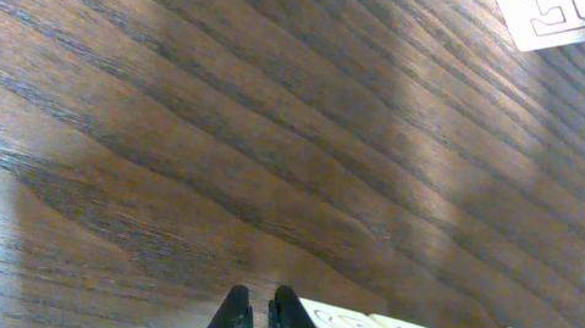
> How far is the point at 103,185 from where the picture was taken? (Unit: centimeters)
That's 8.6 centimetres.
> How far is the point at 374,129 from where the picture was taken? (Unit: centimeters)
That's 11.7 centimetres.
> How far is the point at 76,253 from where the picture was taken? (Unit: centimeters)
That's 8.5 centimetres.
> How far is the point at 434,155 from where the picture was taken? (Unit: centimeters)
That's 12.9 centimetres.
> How far is the point at 64,327 from where the picture was taken? (Unit: centimeters)
That's 8.6 centimetres.
> How far is the point at 86,105 from where the picture was taken? (Unit: centimeters)
That's 8.3 centimetres.
> Depth of the point at 237,0 from the viewer? (Unit: centimeters)
The camera is 9.5 centimetres from the point at 237,0.
